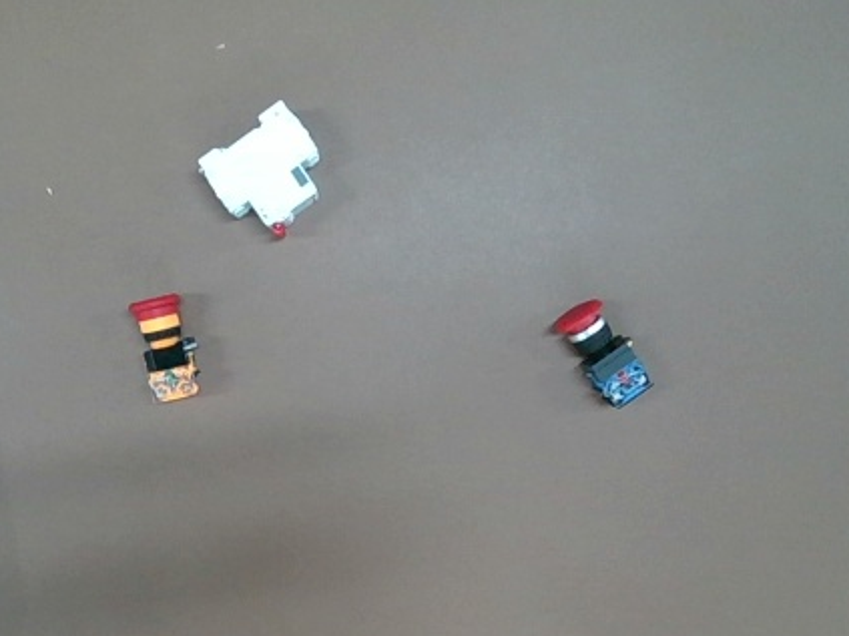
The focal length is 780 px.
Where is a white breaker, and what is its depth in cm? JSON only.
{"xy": [265, 165], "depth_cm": 54.6}
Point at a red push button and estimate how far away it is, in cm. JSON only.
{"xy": [607, 352], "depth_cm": 57.7}
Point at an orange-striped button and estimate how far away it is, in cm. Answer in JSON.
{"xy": [167, 348], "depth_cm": 57.3}
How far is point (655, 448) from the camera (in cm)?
61.0
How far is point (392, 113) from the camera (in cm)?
57.2
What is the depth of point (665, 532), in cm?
62.2
